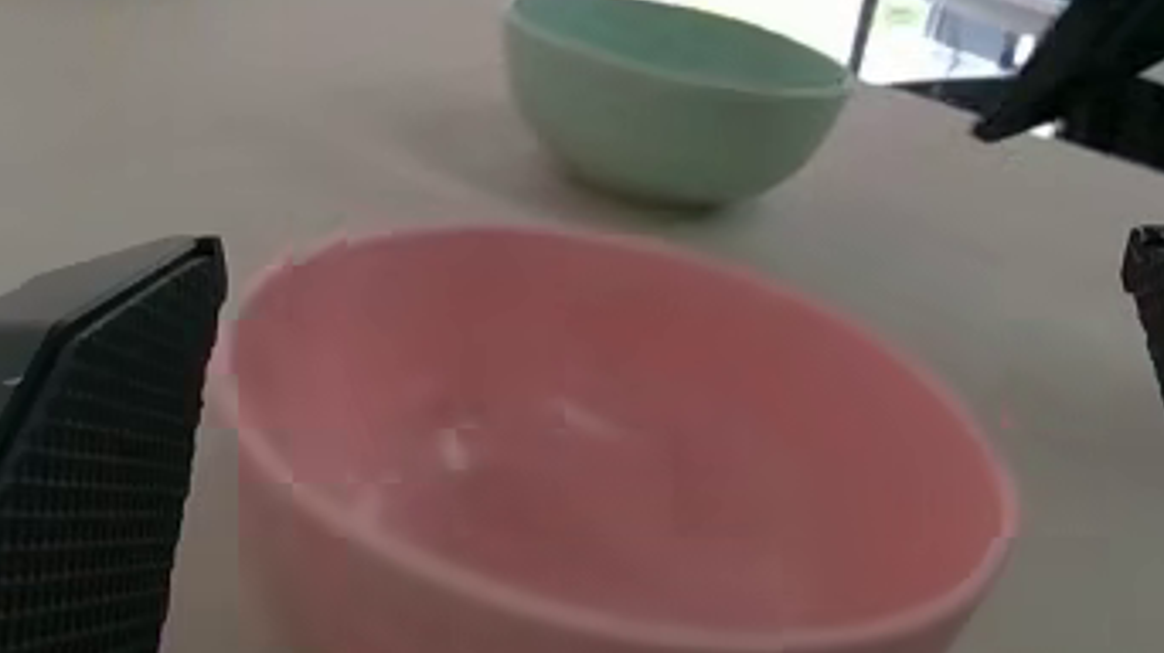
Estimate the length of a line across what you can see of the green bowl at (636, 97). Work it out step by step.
Actual span ≈ 11.4 cm
Opposite edges: (506, 65), (820, 143)
Apparent span = sqrt((820 - 506)^2 + (143 - 65)^2) = 324 px
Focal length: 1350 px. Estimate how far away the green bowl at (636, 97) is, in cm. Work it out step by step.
Distance from the camera = focal length * actual span / apparent span = 1350 * 11.4 / 324 = 47.5 cm
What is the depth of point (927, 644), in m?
0.190
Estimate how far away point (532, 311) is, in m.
0.298
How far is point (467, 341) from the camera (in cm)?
29.4
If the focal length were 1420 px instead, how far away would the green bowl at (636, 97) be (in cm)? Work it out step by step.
Distance from the camera = focal length * actual span / apparent span = 1420 * 11.4 / 324 = 50.0 cm
